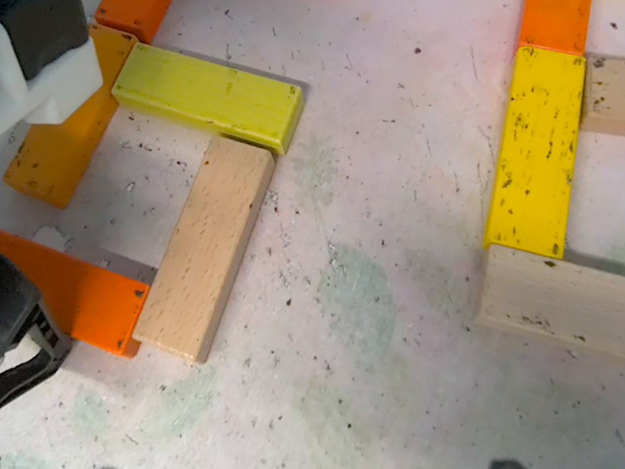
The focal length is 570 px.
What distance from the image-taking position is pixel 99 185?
0.895 feet

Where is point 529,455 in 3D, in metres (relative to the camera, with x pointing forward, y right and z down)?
(0.229, 0.081, 0.076)

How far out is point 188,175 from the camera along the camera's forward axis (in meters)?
0.271

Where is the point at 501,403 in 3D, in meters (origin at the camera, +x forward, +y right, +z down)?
(0.235, 0.073, 0.060)

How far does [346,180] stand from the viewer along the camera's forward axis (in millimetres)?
264

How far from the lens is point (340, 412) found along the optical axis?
238 mm

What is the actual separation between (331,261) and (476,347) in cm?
6.7

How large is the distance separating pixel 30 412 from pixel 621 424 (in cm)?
23.6

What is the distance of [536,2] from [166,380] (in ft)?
0.763

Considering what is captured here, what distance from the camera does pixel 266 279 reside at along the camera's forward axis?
0.836ft

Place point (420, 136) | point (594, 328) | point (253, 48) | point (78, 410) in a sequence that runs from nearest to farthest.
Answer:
point (594, 328) < point (78, 410) < point (420, 136) < point (253, 48)

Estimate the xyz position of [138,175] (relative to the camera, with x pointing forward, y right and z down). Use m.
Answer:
(0.273, -0.085, -0.028)

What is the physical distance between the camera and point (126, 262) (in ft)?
0.858

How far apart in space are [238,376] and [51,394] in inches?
3.18

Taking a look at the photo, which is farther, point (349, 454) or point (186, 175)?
point (186, 175)

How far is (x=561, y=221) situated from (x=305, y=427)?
129 millimetres

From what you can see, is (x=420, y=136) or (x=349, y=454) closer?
(x=349, y=454)

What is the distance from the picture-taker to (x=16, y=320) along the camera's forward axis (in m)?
0.163

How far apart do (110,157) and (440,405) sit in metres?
0.184

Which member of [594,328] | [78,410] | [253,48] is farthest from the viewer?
[253,48]

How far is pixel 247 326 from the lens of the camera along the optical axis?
0.821 ft

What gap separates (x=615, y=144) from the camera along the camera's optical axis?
0.849ft
